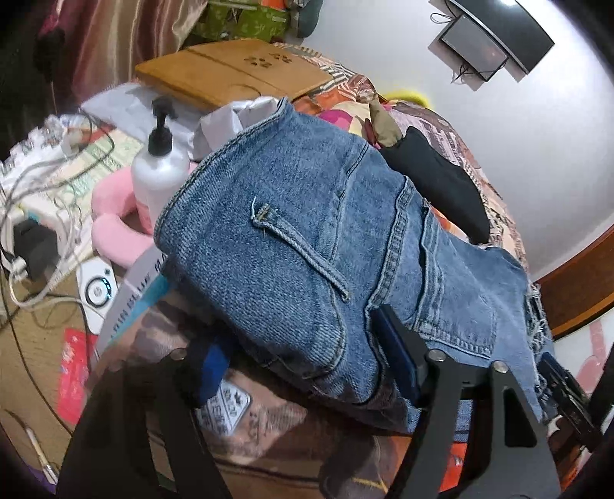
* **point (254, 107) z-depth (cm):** 28.1
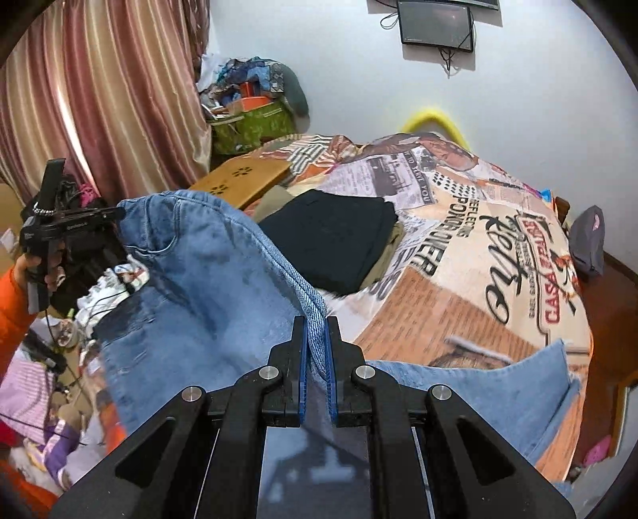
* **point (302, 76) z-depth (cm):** 133.0
